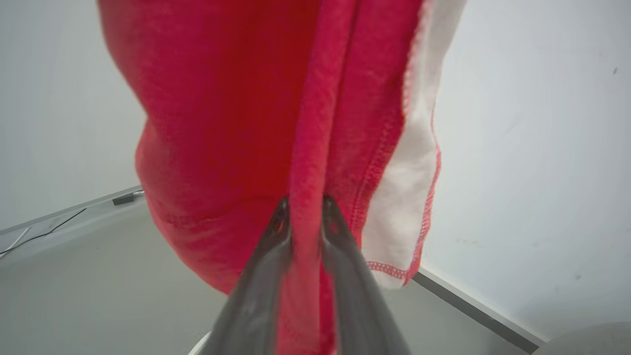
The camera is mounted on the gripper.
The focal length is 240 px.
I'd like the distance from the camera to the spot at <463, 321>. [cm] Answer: 59.4
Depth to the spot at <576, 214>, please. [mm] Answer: 400
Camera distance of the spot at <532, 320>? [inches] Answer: 19.9
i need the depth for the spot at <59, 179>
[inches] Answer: 23.4
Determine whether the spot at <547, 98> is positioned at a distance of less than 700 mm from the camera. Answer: yep
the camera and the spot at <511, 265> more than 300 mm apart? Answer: yep
